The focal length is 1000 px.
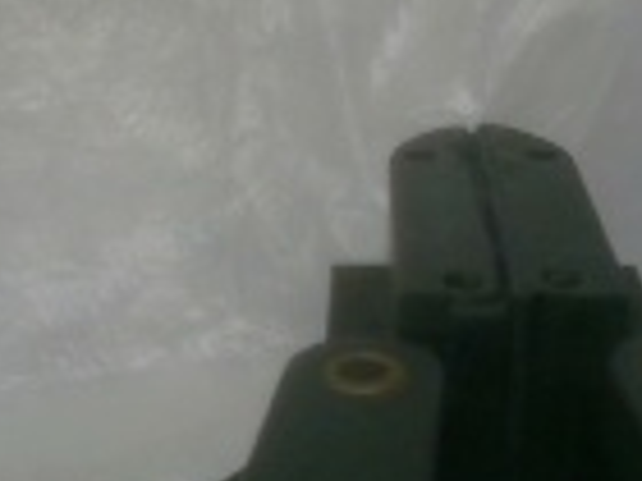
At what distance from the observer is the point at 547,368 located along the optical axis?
0.080m

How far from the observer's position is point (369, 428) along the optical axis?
68 mm

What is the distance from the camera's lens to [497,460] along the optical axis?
3.19 inches

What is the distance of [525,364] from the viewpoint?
3.18 inches

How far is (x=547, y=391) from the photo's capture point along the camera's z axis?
8.0 cm

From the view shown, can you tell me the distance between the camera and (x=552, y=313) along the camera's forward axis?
0.079 meters
